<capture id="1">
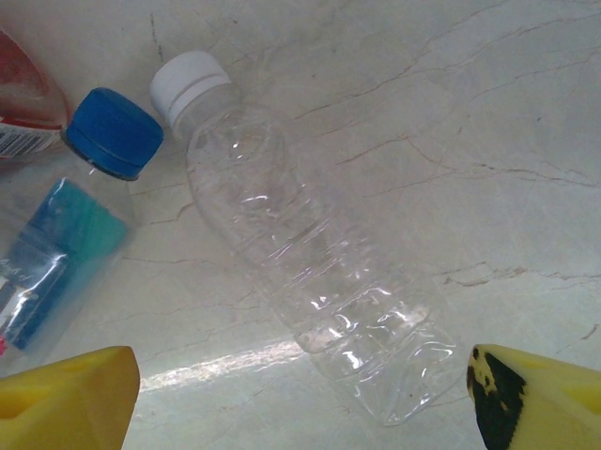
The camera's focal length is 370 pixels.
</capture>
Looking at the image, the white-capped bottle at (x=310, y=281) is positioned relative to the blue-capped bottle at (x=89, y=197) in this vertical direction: down.
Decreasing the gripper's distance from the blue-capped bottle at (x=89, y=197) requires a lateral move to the left.
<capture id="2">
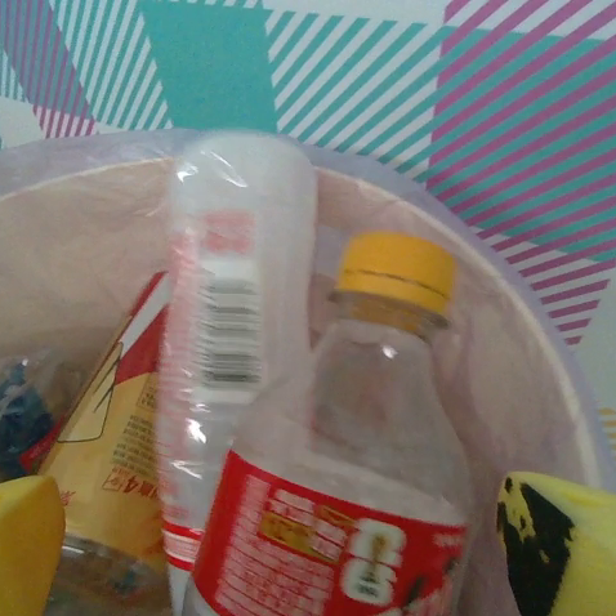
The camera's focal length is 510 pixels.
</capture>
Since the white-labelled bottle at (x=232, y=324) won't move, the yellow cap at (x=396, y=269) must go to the left in the image to meet it.
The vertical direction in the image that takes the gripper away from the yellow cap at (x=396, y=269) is down.
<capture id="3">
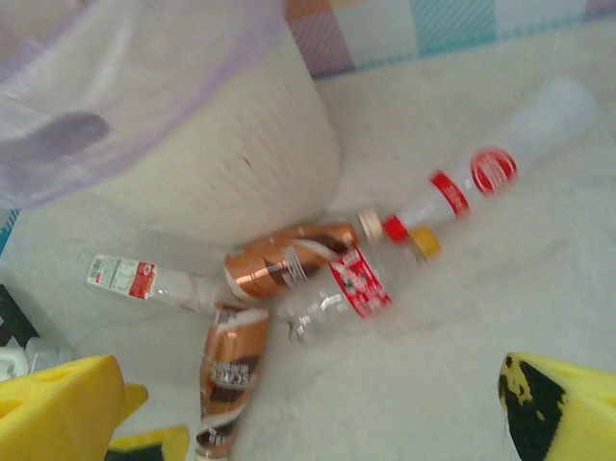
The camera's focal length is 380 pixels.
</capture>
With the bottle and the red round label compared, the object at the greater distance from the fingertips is the bottle.
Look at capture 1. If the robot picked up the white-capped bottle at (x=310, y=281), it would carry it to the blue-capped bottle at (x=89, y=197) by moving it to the left in the frame.
